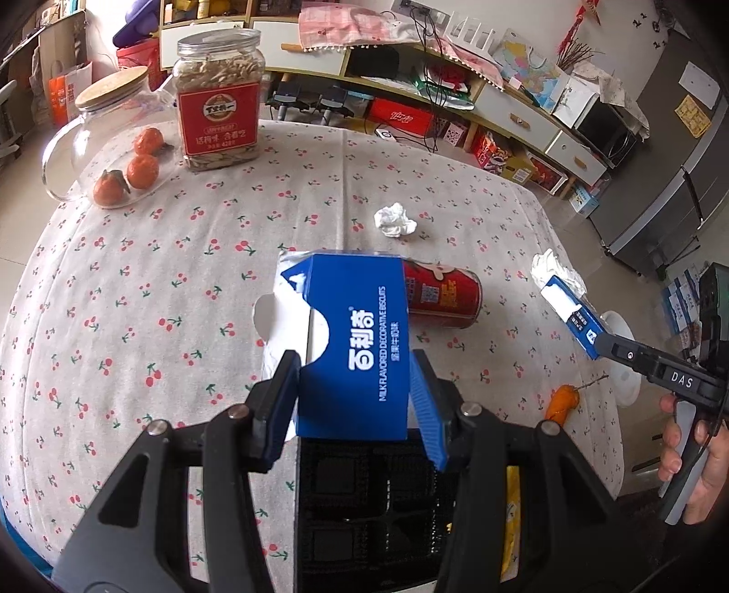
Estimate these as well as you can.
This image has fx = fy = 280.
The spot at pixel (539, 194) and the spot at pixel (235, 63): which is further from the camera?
The spot at pixel (539, 194).
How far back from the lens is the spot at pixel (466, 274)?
21.1 centimetres.
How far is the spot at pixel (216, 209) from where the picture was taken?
23.7 centimetres.
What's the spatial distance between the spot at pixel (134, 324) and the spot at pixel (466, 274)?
26.5 centimetres.
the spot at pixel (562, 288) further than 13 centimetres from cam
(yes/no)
Yes.
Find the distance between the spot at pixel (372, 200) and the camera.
29.8 centimetres.
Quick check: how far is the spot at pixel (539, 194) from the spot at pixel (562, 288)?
132.9 centimetres.
